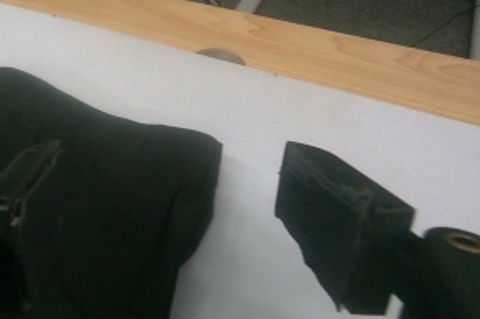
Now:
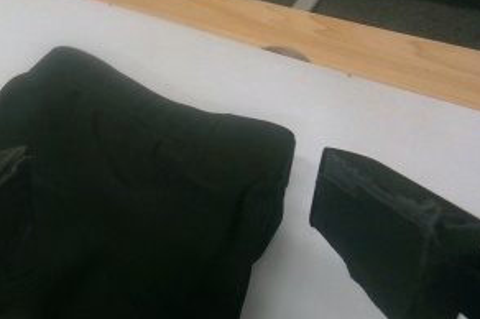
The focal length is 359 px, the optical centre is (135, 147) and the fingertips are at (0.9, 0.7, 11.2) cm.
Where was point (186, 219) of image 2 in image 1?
[123, 227]
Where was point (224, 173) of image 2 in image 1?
[156, 182]
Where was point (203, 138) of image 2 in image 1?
[136, 151]
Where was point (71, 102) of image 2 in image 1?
[14, 123]
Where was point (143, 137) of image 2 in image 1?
[83, 152]
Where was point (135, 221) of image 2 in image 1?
[78, 232]
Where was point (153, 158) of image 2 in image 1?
[92, 172]
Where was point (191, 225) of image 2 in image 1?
[128, 232]
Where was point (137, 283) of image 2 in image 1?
[81, 290]
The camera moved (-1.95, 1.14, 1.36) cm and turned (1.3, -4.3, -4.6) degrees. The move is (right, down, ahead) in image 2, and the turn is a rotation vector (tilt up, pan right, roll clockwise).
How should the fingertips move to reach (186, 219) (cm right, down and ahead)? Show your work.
Same point in image 1: (123, 227)
Lens distortion: small
With the camera's turn undone = (123, 227) rotated by (-1.3, 4.3, 4.6) degrees = (143, 235)
Parallax in x = 143 − 186 = -43 px
Pixels from centre = 143 − 135 = 8 px
Depth = (focal length × move right − pixels from centre × move ahead) ÷ parallax = (359 × (-1.95) − 8 × 1.36) ÷ (-43) = (-700.05 − 10.88) ÷ (-43) = -710.93 ÷ (-43) = 16.5 cm
Right of the camera = (x − centre x) × depth ÷ focal length = (186 − 135) × 16.5 ÷ 359 = 2.3 cm
Down from the camera = (y − centre y) × depth ÷ focal length = (219 − 147) × 16.5 ÷ 359 = 3.3 cm
Offset = (right, down, depth) − fingertips = (2.3, 3.3, 16.5) − (0.9, 0.7, 11.2) = (1.4, 2.6, 5.3) cm
Is that point where the fingertips would close? no
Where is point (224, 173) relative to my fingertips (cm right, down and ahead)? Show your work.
Same point in image 1: (156, 182)
Lens distortion: small
With the camera's turn undone = (156, 182) rotated by (-1.3, 4.3, 4.6) degrees = (180, 193)
Parallax in x = 180 − 224 = -44 px
Pixels from centre = 180 − 135 = 45 px
Depth = (focal length × move right − pixels from centre × move ahead) ÷ parallax = (359 × (-1.95) − 45 × 1.36) ÷ (-44) = (-700.05 − 61.2) ÷ (-44) = -761.25 ÷ (-44) = 17.3 cm
Right of the camera = (x − centre x) × depth ÷ focal length = (224 − 135) × 17.3 ÷ 359 = 4.3 cm
Down from the camera = (y − centre y) × depth ÷ focal length = (173 − 147) × 17.3 ÷ 359 = 1.3 cm
Offset = (right, down, depth) − fingertips = (4.3, 1.3, 17.3) − (0.9, 0.7, 11.2) = (3.4, 0.6, 6.1) cm
Is that point where the fingertips would close? no
